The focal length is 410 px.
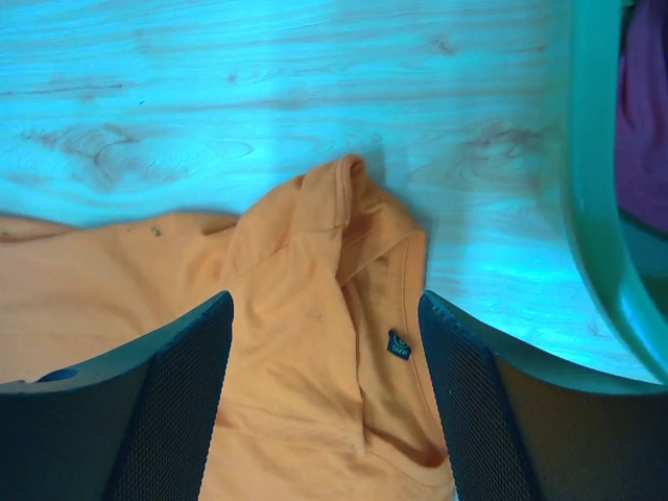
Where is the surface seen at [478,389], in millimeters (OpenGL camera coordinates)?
(34, -32, -92)

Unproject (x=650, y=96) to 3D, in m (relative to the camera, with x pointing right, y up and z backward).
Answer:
(0.166, 0.079, -0.206)

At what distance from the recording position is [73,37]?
332 millimetres

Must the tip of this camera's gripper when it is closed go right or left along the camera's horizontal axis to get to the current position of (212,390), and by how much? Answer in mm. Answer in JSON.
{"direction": "left", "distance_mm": 35}

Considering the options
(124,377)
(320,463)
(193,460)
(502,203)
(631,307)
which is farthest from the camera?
(320,463)

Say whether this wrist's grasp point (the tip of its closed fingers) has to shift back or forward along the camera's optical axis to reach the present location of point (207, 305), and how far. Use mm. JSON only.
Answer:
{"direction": "back", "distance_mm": 23}

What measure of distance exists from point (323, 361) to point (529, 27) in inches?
9.94

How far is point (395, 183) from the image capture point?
0.879 feet

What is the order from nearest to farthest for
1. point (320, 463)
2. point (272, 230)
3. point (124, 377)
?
point (124, 377) < point (272, 230) < point (320, 463)

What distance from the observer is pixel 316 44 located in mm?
273

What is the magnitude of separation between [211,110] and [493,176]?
0.206m

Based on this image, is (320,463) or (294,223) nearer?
(294,223)

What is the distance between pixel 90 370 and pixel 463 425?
3.43 inches

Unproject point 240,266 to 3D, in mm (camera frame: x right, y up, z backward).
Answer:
(-64, -13, -293)

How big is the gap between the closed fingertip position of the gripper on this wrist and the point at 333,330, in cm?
14.4

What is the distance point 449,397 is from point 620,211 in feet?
0.591

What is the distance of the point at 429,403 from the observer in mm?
276

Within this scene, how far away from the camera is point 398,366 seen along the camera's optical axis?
0.280 meters

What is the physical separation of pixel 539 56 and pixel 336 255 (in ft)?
0.546

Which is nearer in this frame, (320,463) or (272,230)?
(272,230)

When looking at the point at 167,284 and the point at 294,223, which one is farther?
the point at 167,284

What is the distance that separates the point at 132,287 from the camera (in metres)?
0.336

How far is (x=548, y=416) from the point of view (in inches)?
2.45

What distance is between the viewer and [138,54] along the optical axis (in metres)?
0.316

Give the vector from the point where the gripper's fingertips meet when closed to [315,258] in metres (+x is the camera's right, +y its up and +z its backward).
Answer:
(-0.008, 0.014, -0.110)

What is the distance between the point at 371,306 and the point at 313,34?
189mm

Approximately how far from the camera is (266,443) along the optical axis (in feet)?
1.045
